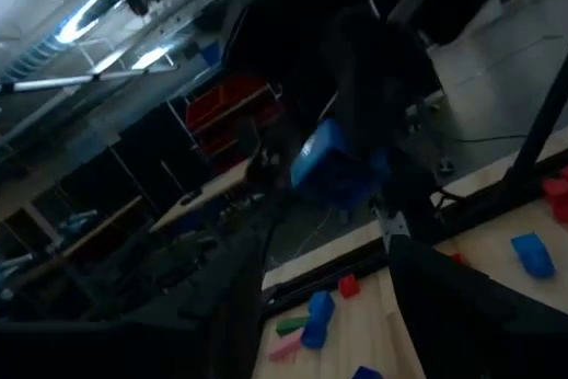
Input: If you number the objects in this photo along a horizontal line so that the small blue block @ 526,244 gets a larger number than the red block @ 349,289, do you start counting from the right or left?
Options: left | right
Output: left
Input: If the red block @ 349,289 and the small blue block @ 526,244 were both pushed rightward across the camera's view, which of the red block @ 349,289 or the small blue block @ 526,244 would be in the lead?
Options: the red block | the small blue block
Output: the small blue block
